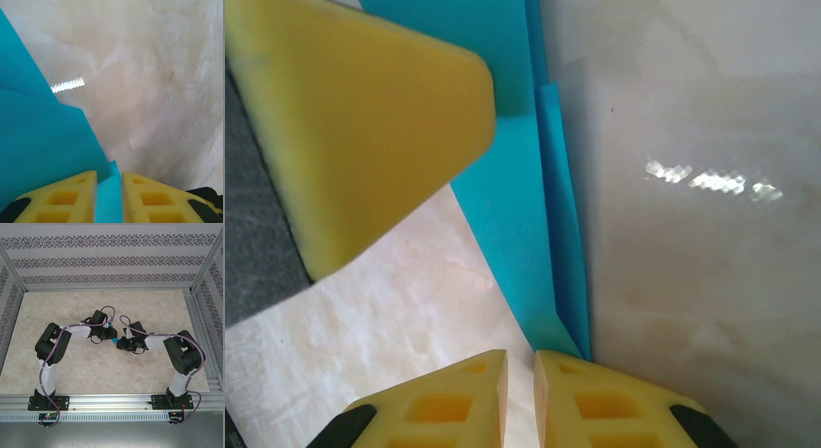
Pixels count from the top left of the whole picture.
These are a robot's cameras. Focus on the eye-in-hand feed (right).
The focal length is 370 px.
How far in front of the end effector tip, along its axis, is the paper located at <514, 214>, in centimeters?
0.6
